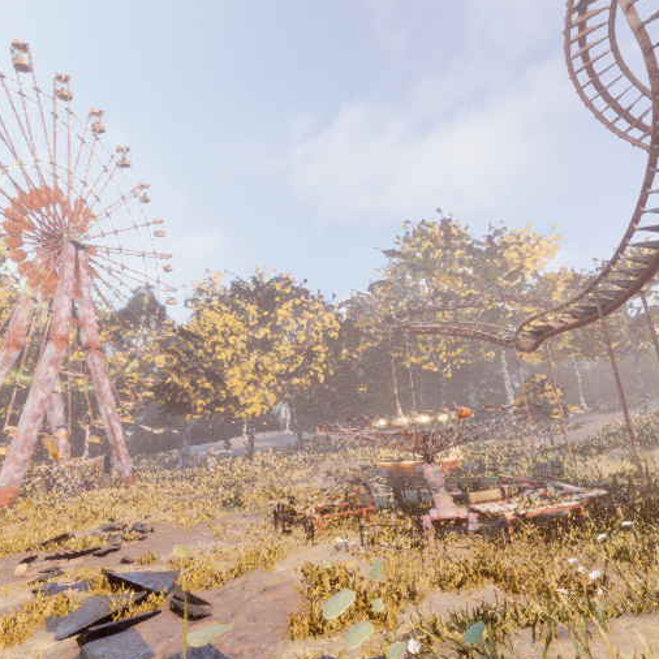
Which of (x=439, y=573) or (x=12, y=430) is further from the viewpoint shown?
(x=12, y=430)

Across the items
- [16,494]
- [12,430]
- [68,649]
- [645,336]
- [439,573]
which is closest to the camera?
[68,649]

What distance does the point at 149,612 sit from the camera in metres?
9.12

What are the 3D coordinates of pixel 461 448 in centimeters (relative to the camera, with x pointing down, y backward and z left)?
(1402, -4896, -1544)

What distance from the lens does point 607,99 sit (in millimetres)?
24418

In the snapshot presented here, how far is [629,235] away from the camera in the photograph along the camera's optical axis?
17.6 meters

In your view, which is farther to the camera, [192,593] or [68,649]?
[192,593]

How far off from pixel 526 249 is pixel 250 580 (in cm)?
7173

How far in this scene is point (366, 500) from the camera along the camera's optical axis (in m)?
16.8

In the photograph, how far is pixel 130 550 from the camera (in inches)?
630

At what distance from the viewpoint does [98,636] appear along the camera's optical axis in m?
7.98

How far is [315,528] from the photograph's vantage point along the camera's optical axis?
1578 centimetres

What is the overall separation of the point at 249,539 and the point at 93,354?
37307 mm

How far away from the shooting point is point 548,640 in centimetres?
469

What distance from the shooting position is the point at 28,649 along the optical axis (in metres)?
7.85

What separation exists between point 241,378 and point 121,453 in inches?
601

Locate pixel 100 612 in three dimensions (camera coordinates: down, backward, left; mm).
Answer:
(6354, -9017, 5131)

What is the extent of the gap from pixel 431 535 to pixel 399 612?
20.4ft

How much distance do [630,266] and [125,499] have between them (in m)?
60.5

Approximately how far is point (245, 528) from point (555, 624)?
13.6 meters

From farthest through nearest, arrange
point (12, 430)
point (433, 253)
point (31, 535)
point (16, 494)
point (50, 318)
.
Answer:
point (433, 253), point (50, 318), point (12, 430), point (16, 494), point (31, 535)

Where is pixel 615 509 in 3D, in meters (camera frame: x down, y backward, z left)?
(5.63, -13.09, -8.89)
